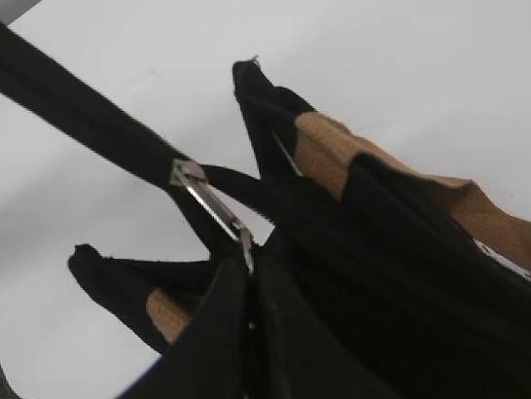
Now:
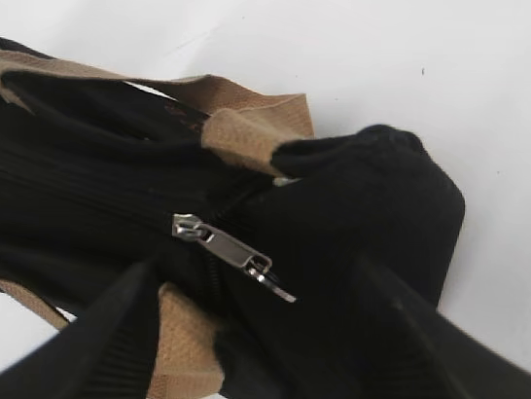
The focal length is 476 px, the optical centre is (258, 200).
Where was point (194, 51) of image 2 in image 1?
[383, 118]
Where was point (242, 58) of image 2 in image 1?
[441, 141]
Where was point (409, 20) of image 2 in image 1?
out of view
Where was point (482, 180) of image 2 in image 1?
out of view
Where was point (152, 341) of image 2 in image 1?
on the gripper
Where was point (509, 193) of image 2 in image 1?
out of view
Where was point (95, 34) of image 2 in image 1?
[273, 72]
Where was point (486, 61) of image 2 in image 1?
out of view
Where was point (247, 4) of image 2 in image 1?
[457, 86]
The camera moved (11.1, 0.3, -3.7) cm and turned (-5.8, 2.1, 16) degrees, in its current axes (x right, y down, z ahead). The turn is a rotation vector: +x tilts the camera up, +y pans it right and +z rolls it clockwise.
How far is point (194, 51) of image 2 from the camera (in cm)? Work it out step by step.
Same point in image 1: (383, 118)
Lens distortion: small
Corrected for the turn = (383, 118) rotated by (5.8, -2.1, -16) degrees = (333, 39)
Parallax in x = 333 - 194 = 139 px
Pixels from centre = 333 - 258 = 75 px
Depth = (focal length * move right - pixels from centre * move ahead) / parallax = (476 * 11.1 - 75 * (-3.7)) / 139 = (5283.6 - (-277.5)) / 139 = 5561.1 / 139 = 40.0 cm
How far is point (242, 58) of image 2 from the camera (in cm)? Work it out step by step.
Same point in image 1: (441, 141)
Lens distortion: small
Corrected for the turn = (441, 141) rotated by (5.8, -2.1, -16) degrees = (395, 46)
Parallax in x = 395 - 242 = 153 px
Pixels from centre = 395 - 258 = 137 px
Depth = (focal length * move right - pixels from centre * move ahead) / parallax = (476 * 11.1 - 137 * (-3.7)) / 153 = (5283.6 - (-506.9)) / 153 = 5790.5 / 153 = 37.8 cm
